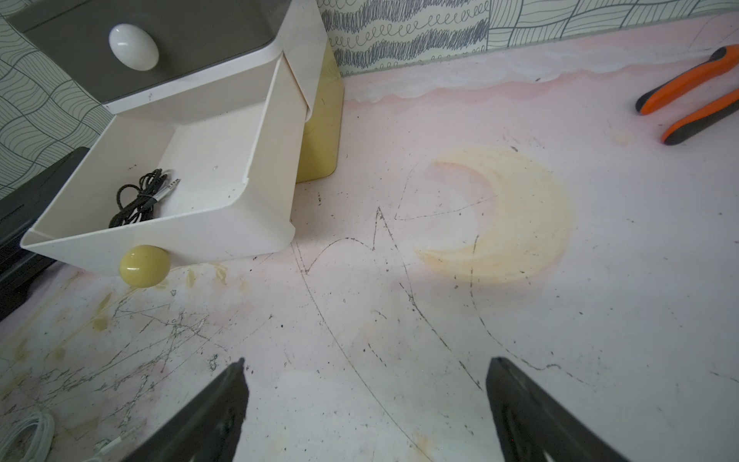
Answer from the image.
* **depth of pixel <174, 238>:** 7.0in
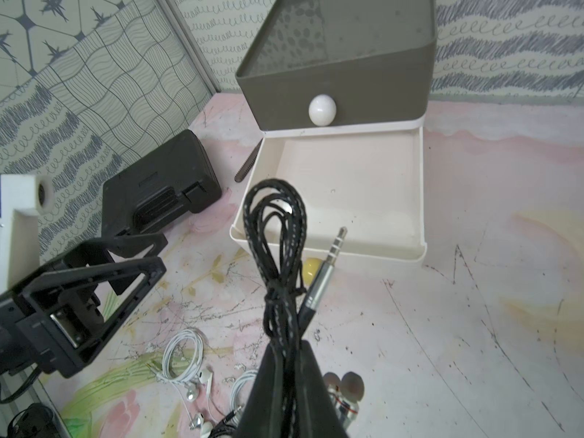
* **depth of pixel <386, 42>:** 9.1in
